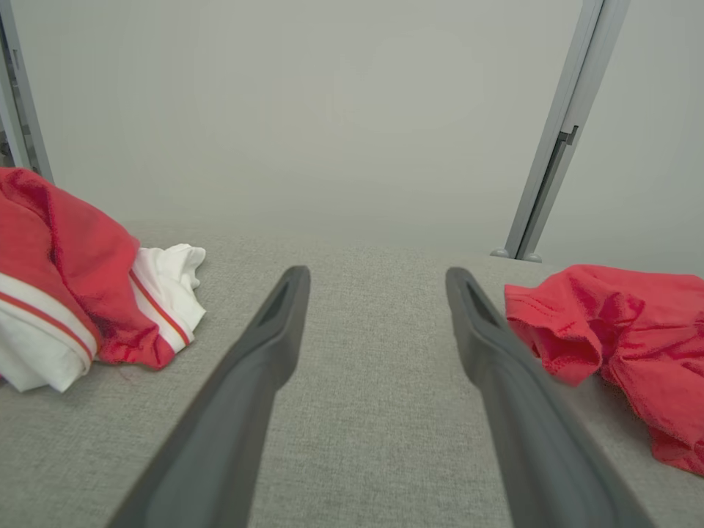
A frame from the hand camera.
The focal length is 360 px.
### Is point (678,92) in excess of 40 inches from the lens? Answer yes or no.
No

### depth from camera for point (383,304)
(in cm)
31.8 centimetres

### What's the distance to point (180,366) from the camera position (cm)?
24.9 centimetres

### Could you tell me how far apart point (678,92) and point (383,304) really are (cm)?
65.6 centimetres

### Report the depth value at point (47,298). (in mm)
208 millimetres

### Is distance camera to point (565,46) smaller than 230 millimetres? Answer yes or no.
No

